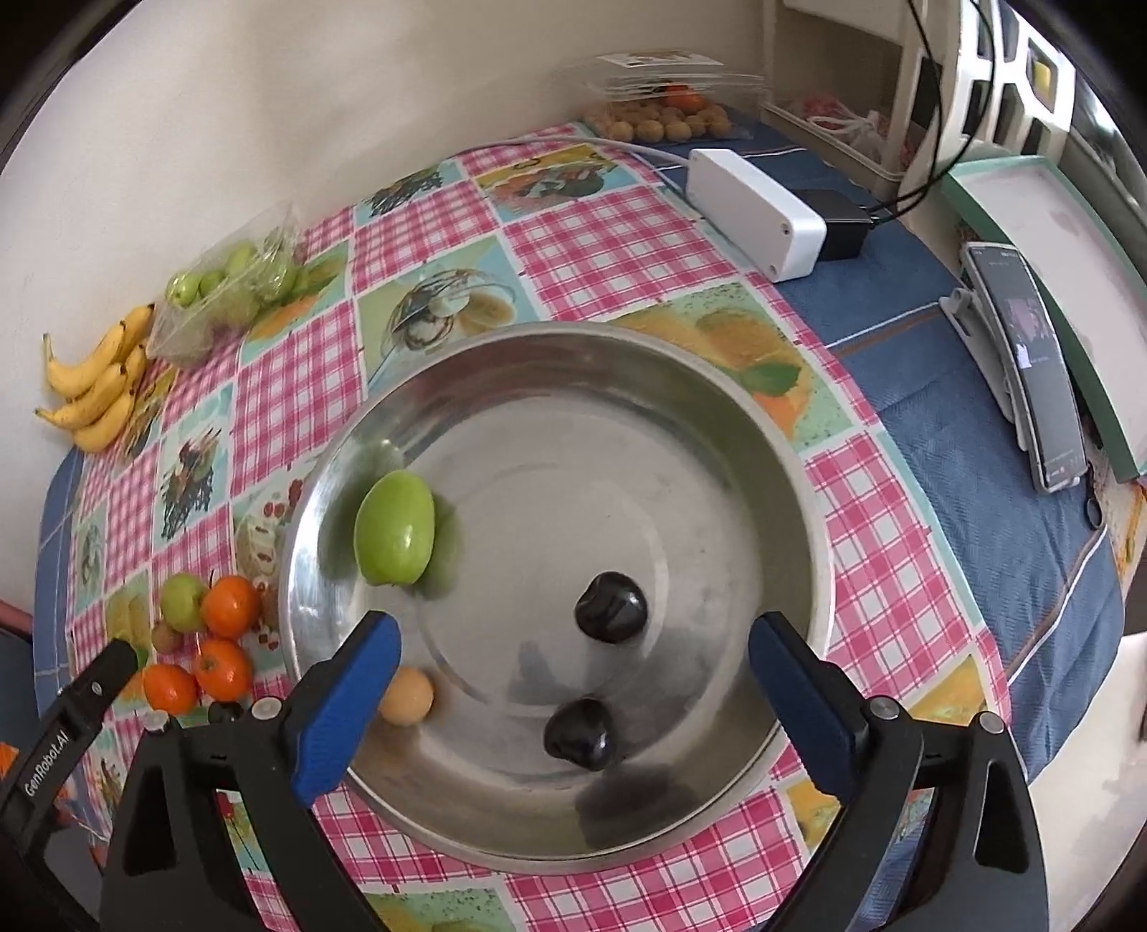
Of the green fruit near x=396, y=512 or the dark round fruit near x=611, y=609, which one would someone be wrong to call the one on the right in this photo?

the green fruit

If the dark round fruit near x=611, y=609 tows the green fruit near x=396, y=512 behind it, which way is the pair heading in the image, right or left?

right

